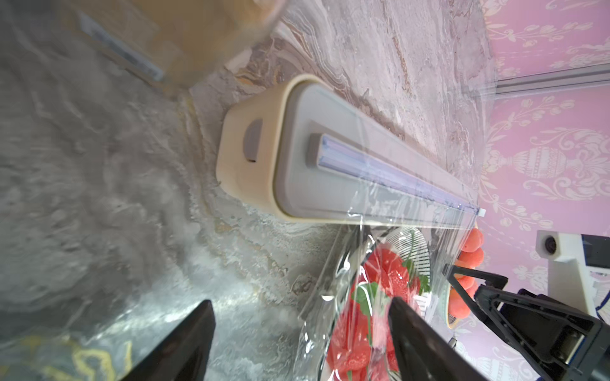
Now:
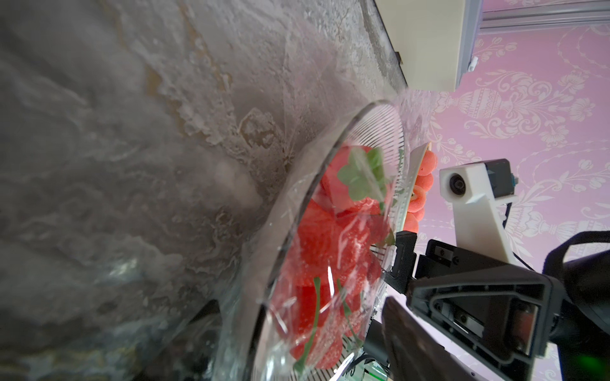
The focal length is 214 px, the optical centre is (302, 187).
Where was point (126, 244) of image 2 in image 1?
[241, 362]
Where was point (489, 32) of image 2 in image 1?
[537, 92]
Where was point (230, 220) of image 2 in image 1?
[286, 338]
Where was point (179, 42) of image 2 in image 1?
[266, 269]
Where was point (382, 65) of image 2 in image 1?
hidden
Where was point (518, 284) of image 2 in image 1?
moved
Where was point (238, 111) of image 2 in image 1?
[290, 281]
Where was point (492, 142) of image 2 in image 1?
[563, 204]
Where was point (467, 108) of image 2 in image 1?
[524, 167]
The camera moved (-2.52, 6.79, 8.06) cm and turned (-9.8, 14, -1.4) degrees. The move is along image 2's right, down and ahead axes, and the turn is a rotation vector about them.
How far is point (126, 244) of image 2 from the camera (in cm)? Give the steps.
Same point in image 1: (241, 362)
Lens distortion: small, but non-square pixels can throw off triangulation
Estimated depth ~ 6.6 cm
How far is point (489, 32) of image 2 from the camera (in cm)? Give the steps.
Same point in image 1: (537, 92)
Lens distortion: small, but non-square pixels can throw off triangulation
Estimated depth ~ 60.2 cm
